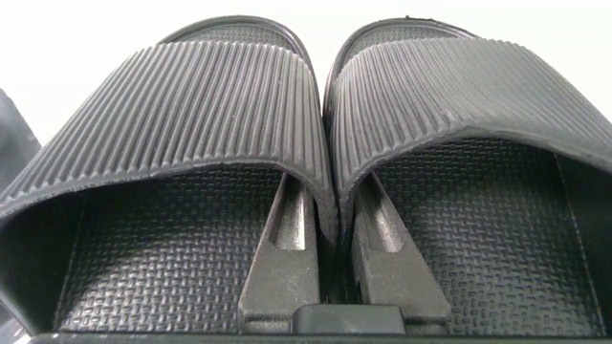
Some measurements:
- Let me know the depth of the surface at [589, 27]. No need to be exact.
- roughly 31 centimetres
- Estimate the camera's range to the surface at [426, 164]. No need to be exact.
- roughly 12 centimetres
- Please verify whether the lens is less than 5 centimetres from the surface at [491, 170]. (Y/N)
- N
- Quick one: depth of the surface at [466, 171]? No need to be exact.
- roughly 12 centimetres
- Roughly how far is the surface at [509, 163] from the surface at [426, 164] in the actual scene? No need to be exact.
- roughly 3 centimetres
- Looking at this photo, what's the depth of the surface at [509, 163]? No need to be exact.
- roughly 12 centimetres
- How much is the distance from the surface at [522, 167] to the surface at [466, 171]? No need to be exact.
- roughly 2 centimetres
